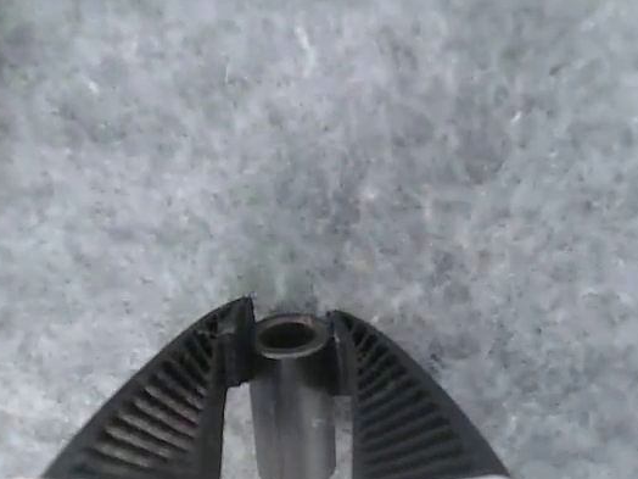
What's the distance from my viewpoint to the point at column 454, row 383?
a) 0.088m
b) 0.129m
b)
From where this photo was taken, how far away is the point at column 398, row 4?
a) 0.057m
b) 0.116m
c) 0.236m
b)
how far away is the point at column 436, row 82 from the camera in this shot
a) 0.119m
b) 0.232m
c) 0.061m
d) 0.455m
a)
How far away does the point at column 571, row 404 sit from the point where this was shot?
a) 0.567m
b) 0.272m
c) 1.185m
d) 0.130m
d)
